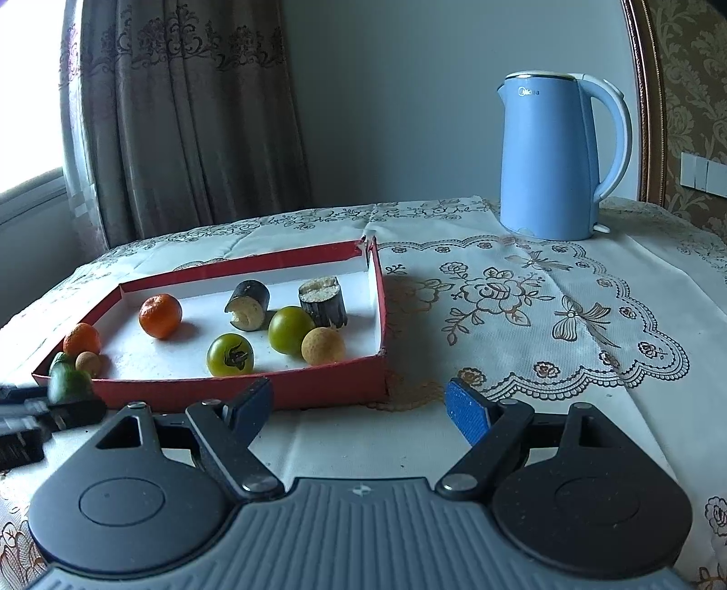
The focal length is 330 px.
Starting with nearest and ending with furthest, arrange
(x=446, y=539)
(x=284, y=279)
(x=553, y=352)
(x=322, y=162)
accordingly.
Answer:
(x=446, y=539) < (x=553, y=352) < (x=284, y=279) < (x=322, y=162)

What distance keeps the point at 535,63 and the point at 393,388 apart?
1.069m

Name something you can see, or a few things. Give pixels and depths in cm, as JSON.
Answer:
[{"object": "blue kettle", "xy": [552, 159], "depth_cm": 35.4}]

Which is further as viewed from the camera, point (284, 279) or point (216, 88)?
point (216, 88)

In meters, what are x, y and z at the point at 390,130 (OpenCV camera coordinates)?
(0.104, -0.599, 1.078)

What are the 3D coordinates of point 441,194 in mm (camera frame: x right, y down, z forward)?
(280, -366, 1106)

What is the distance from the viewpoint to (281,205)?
1.282m

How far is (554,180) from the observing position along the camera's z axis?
363 mm

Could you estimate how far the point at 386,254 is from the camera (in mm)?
396

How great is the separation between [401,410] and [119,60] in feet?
3.412

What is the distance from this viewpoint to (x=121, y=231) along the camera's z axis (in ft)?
2.446

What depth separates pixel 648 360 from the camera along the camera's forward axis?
178 millimetres

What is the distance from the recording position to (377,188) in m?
1.205

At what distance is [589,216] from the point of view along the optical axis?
371 mm

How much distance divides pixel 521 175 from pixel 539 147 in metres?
0.048

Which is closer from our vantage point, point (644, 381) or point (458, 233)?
point (644, 381)

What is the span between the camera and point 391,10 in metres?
0.858

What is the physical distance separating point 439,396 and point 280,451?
0.097 m
